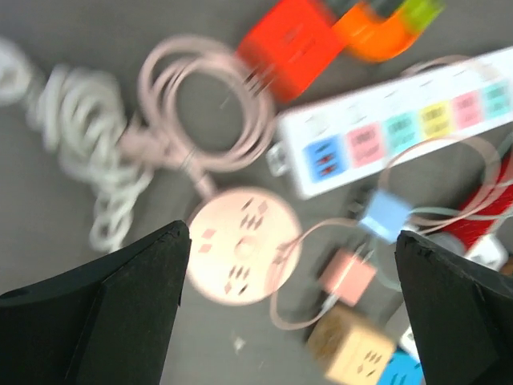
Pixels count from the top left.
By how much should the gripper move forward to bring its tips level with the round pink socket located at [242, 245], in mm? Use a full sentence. Measured along the approach axis, the fingertips are short of the round pink socket located at [242, 245] by 75 millimeters.
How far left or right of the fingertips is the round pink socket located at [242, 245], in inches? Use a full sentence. Laterally, the round pink socket located at [242, 245] lies away from the gripper tips by 1.8 inches to the left.
